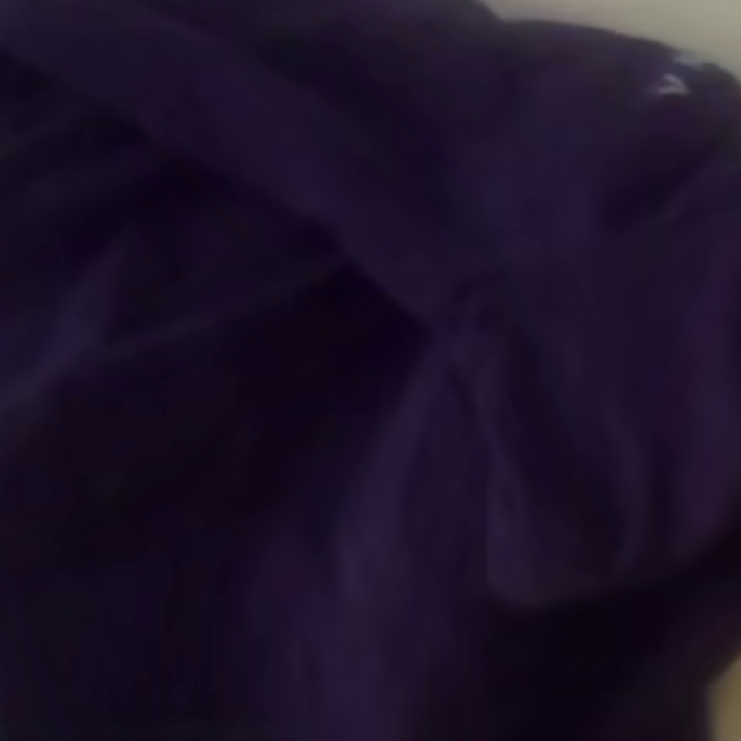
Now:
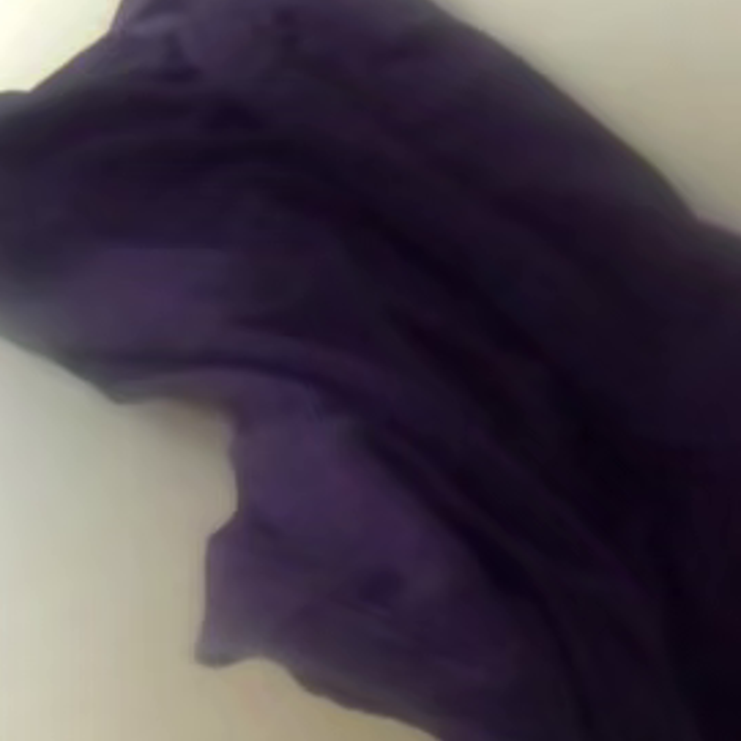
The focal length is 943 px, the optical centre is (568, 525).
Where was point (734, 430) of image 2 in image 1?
[531, 262]
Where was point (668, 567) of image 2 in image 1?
[474, 460]
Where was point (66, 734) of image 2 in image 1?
out of view
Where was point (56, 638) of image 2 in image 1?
out of view
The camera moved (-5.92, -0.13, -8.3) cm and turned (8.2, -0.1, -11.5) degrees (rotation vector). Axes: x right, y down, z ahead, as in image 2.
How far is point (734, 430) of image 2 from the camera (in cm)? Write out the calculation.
In image 1: (531, 262)
Lens distortion: too large to triangulate
Estimated depth ≈ 33.8 cm
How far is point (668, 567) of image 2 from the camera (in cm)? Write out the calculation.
In image 1: (474, 460)
Lens distortion: small
With the camera's turn undone = (474, 460) rotated by (-8.2, 0.1, 11.5) degrees = (477, 577)
Shift in x = 477 − 668 = -191 px
Pixels from centre = 477 − 568 = -91 px
Depth = (focal length × move right − pixels from centre × move ahead) / shift = (943 × (-5.92) − (-91) × (-8.3)) / (-191) = (-5582.56 − 755.3) / (-191) = -6337.86 / (-191) = 33.2 cm
